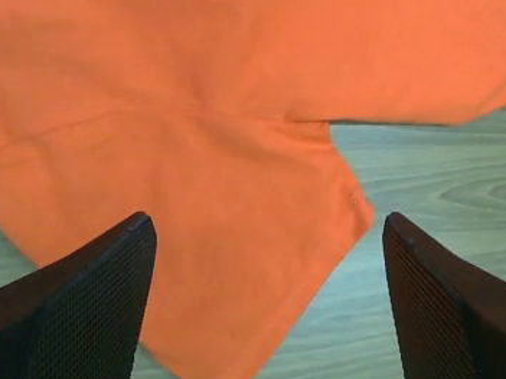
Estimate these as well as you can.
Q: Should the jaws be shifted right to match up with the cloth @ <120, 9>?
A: no
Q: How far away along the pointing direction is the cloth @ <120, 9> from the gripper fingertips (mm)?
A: 173
